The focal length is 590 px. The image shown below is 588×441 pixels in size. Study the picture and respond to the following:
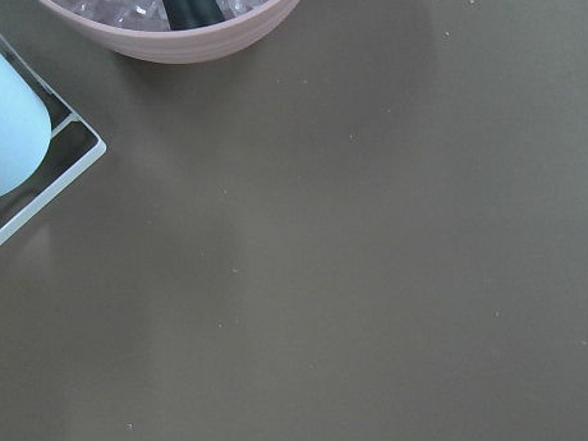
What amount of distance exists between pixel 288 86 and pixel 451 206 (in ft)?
0.438

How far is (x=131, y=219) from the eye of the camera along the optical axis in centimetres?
37.4

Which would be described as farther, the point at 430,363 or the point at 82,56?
the point at 82,56

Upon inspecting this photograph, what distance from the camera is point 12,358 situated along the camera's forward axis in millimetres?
354

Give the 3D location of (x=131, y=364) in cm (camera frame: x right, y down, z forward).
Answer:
(-9.7, 8.6, 35.6)

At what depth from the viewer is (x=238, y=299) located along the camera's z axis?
366 mm

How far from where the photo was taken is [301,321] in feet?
1.197

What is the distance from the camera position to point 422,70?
40.3cm

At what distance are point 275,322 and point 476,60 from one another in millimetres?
224

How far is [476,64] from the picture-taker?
406 millimetres

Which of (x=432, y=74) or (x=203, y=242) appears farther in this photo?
(x=432, y=74)

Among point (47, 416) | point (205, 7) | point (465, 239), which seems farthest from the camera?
point (465, 239)

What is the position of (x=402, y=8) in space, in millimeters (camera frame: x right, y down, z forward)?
(75, -147, 412)

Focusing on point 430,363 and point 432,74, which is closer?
point 430,363

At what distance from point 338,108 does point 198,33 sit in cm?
11.7

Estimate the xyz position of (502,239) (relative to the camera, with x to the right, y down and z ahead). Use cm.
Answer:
(13.5, 1.2, 38.1)

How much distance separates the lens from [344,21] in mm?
408

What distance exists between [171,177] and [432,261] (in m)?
0.174

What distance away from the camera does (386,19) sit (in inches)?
16.14

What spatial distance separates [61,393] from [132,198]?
0.403 ft

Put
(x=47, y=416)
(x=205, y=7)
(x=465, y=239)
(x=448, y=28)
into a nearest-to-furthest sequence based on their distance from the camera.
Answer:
(x=205, y=7), (x=47, y=416), (x=465, y=239), (x=448, y=28)

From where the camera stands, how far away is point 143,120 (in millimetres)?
388

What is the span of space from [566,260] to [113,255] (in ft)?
0.945
